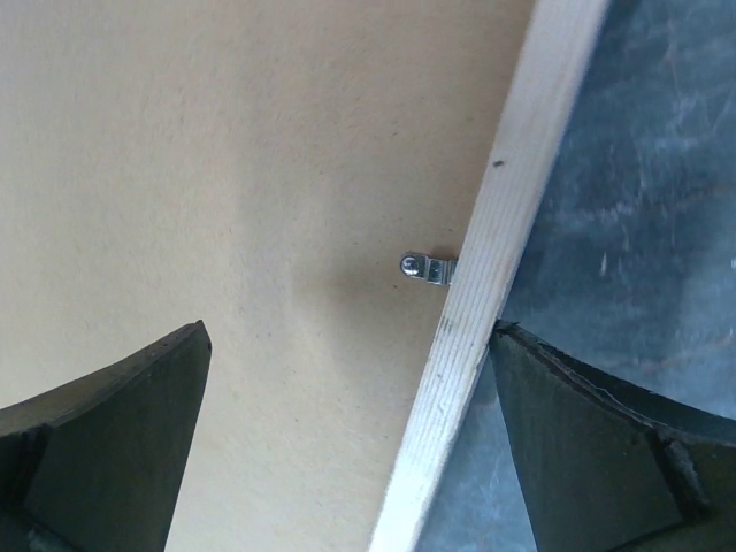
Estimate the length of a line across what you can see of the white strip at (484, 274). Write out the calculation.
True size: about 1.6 cm
Edges: (458, 265), (510, 283)
Size in the image = sqrt((510 - 458)^2 + (283 - 265)^2) = 55 px
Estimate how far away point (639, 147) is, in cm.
13.6
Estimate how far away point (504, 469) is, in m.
0.174
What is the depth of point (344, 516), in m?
0.207
